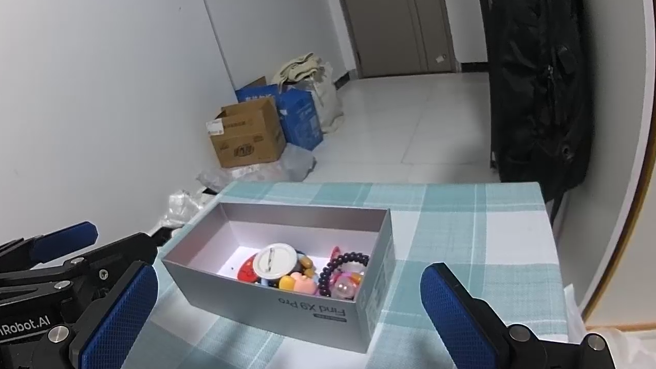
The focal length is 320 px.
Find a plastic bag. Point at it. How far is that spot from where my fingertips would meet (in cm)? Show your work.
Where the fingertips would meet: pixel (293, 260), depth ≈ 12.9 cm
Plastic bag: pixel (294, 164), depth ≈ 127.7 cm
Ahead = object depth - fingertip depth = 127.7 - 12.9 = 114.8 cm
Right of the fingertips ≈ 1.4 cm
Down from the fingertips ≈ -6.9 cm
Distance = √(ahead² + right² + down²) = √(114.8² + 1.4² + (-6.9)²) = 115.0 cm
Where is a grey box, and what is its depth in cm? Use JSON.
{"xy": [223, 238], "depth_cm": 33.2}
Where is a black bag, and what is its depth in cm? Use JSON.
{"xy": [537, 41], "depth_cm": 29.6}
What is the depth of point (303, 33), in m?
2.000
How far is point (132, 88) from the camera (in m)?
1.022
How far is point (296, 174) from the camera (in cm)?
127.4
